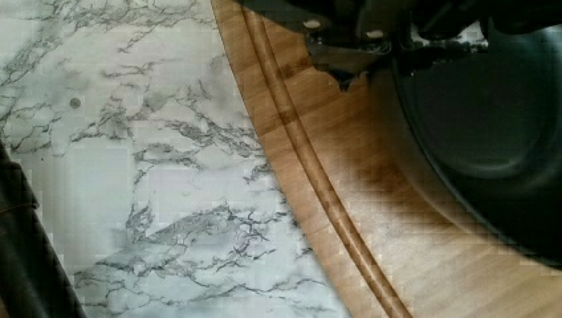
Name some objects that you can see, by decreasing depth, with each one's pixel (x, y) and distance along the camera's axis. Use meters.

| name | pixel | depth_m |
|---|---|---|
| round wooden board | [383, 249] | 0.215 |
| black tube | [33, 281] | 0.149 |

